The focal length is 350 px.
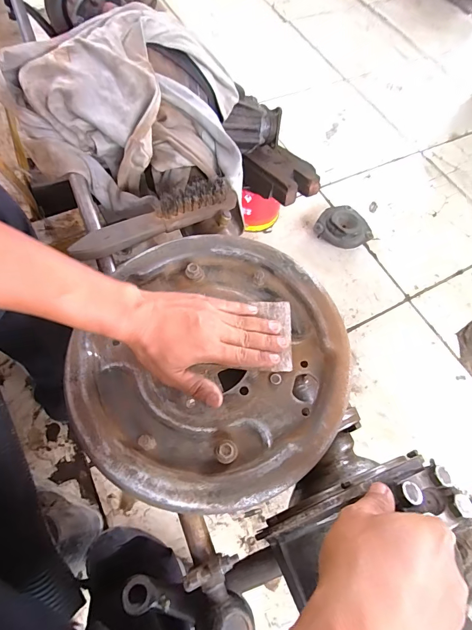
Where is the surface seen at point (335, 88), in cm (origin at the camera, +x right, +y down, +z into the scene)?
(32.5, -73.8, 114.2)

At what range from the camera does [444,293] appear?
84.9cm

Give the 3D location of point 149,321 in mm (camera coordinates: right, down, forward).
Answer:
(-83, 6, 338)

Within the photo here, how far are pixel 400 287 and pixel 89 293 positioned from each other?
0.768m

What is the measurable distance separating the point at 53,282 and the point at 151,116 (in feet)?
0.987

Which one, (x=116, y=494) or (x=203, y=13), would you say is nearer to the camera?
(x=116, y=494)

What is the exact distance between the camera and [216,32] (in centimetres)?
119.3

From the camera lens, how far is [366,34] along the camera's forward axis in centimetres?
120.7

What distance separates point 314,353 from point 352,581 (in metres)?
0.232

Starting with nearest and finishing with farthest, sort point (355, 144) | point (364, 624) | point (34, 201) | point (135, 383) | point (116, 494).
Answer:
point (364, 624) < point (135, 383) < point (116, 494) < point (34, 201) < point (355, 144)

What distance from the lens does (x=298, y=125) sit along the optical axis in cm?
106.7

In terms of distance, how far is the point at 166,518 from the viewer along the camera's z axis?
2.041ft

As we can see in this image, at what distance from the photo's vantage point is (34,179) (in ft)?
2.338

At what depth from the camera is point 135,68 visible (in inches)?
18.96

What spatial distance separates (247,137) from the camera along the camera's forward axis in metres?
0.680

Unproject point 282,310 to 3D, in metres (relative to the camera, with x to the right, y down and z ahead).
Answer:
(0.053, -0.005, 0.402)

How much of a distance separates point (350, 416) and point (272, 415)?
0.088 m

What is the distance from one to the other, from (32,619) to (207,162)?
54.5 centimetres

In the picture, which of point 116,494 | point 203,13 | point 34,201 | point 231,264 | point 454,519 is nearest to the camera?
point 454,519

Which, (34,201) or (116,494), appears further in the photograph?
(34,201)

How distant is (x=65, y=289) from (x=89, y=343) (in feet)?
0.311

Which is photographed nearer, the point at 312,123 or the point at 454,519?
the point at 454,519

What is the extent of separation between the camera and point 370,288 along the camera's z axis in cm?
85.4
